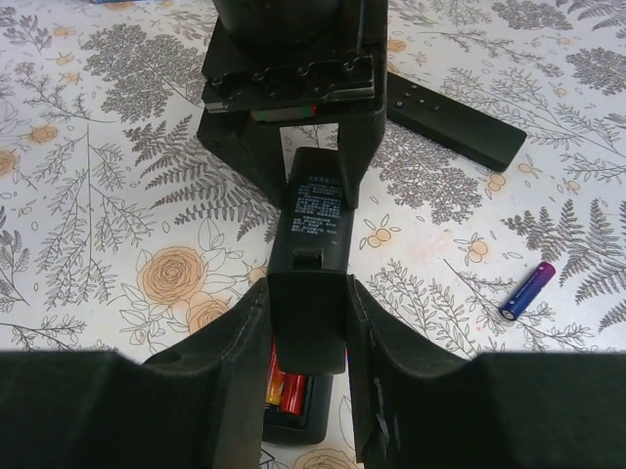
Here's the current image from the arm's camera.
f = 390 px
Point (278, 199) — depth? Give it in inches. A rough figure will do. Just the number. 10
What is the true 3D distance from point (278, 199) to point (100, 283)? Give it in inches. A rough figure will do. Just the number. 5
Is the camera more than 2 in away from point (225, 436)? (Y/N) Y
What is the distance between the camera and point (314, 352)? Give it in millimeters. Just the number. 147
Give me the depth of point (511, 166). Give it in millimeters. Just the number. 274
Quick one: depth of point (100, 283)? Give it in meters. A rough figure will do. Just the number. 0.23
